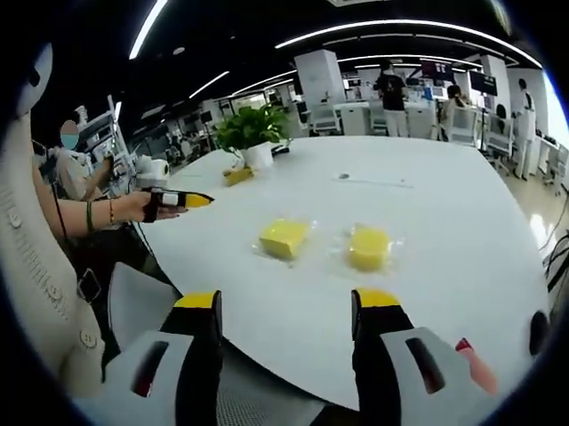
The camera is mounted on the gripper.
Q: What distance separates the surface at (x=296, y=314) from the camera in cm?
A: 28.4cm.
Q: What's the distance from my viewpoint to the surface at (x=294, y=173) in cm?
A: 78.0cm.
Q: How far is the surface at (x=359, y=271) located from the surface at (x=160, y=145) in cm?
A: 622.5cm.
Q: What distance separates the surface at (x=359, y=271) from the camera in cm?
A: 32.2cm.
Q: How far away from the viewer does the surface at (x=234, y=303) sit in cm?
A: 32.7cm.
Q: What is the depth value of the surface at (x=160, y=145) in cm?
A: 458.7cm.
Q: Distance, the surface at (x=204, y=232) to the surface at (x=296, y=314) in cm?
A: 42.6cm.
